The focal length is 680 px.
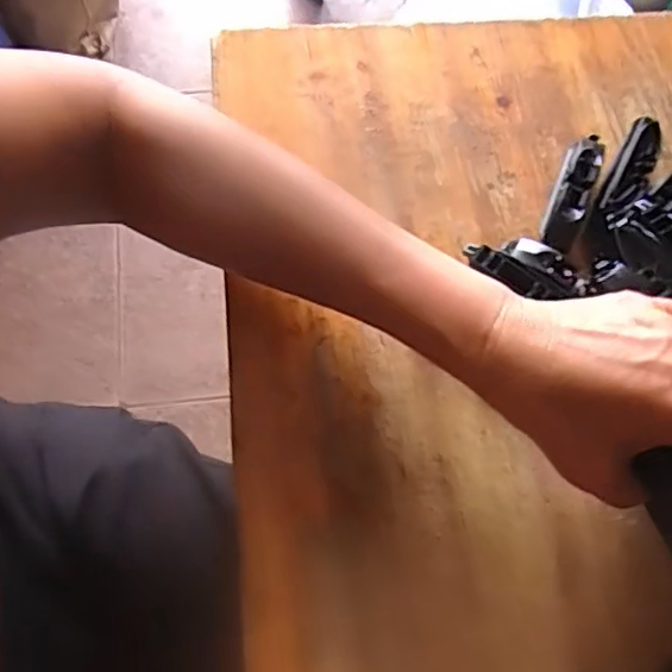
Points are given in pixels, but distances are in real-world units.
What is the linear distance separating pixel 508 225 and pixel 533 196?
0.079ft

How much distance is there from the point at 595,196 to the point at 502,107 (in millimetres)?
81

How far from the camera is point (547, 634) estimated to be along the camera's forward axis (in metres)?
0.311

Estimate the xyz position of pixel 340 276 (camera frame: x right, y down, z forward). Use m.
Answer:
(0.001, -0.027, 0.295)

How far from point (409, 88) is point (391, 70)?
18 mm

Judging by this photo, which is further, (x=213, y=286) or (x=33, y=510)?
(x=213, y=286)

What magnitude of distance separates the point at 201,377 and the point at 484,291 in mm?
894

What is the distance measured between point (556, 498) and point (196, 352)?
0.881m

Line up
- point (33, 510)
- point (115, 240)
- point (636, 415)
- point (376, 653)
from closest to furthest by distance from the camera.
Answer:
point (636, 415) → point (376, 653) → point (33, 510) → point (115, 240)

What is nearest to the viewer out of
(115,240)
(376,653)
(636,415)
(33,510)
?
(636,415)

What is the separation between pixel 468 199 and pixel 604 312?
123 mm

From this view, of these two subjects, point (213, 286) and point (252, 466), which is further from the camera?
point (213, 286)

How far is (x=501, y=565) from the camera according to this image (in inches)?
12.62

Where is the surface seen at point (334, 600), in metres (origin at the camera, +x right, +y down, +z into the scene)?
(-0.002, 0.115, 0.307)

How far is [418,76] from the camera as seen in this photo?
1.358 ft

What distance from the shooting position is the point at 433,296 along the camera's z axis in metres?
0.279

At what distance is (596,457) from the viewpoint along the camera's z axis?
0.279 metres

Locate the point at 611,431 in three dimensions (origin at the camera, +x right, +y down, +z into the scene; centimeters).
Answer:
(10.6, 3.6, 27.2)

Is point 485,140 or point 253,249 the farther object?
point 485,140

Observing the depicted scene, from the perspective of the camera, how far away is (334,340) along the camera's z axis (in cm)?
34.7

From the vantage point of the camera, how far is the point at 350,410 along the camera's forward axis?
1.107ft

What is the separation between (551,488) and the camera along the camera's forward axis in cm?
33.7

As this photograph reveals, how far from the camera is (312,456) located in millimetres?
328
